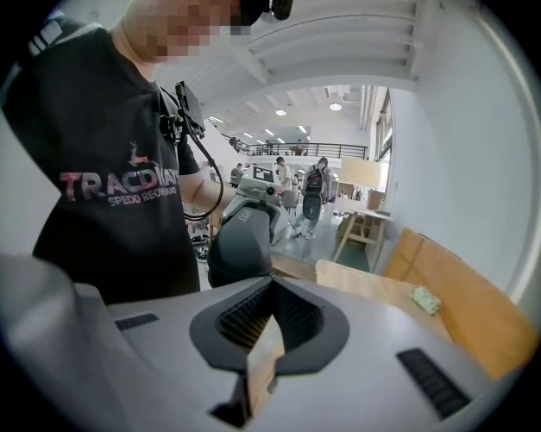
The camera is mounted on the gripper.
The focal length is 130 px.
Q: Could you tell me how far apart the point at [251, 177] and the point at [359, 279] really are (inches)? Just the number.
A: 29.3
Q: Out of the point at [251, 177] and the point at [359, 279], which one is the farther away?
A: point at [359, 279]
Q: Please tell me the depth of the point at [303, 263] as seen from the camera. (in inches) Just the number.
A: 60.4
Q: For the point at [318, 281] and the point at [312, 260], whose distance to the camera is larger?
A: point at [312, 260]
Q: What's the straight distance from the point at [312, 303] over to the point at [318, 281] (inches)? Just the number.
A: 23.9
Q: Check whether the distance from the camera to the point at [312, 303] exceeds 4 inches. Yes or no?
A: No
